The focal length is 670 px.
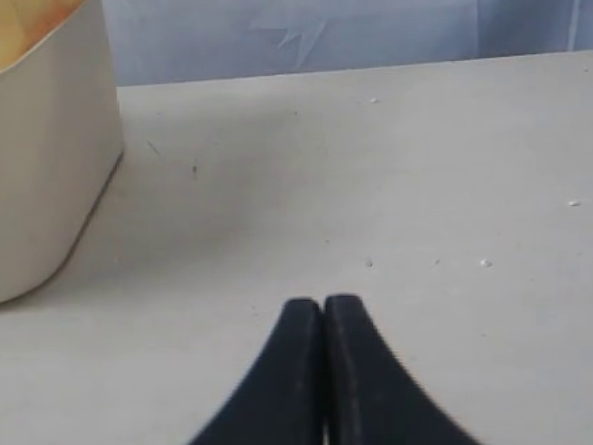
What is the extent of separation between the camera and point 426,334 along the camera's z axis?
38.1cm

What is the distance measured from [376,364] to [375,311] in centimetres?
31.0

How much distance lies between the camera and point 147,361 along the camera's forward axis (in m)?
0.382

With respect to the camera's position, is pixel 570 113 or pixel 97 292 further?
pixel 570 113

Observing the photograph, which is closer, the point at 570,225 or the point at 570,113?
the point at 570,225

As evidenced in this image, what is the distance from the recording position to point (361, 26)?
2.533ft

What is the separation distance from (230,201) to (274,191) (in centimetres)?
3.5

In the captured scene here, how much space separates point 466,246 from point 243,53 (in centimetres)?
45.6

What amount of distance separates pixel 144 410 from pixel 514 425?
7.24 inches

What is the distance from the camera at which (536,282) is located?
408 mm

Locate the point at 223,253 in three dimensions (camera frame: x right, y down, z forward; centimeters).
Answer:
(-4.9, 2.0, 45.7)

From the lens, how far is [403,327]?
38.6 centimetres

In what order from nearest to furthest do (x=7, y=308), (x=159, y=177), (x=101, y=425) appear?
1. (x=101, y=425)
2. (x=7, y=308)
3. (x=159, y=177)

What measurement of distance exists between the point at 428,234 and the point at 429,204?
36 mm

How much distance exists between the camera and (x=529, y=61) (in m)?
0.680

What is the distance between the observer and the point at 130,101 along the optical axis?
673mm

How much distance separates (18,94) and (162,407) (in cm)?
18.9

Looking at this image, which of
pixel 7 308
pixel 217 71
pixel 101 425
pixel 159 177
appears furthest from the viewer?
pixel 217 71

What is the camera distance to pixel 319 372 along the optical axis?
9.8 cm

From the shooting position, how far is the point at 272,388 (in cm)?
8.8

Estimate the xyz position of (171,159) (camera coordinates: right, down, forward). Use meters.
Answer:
(-0.106, -0.054, 0.567)

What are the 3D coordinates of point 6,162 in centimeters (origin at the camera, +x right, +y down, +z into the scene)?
(-16.2, -3.4, 38.0)

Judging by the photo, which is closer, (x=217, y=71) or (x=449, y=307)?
(x=449, y=307)
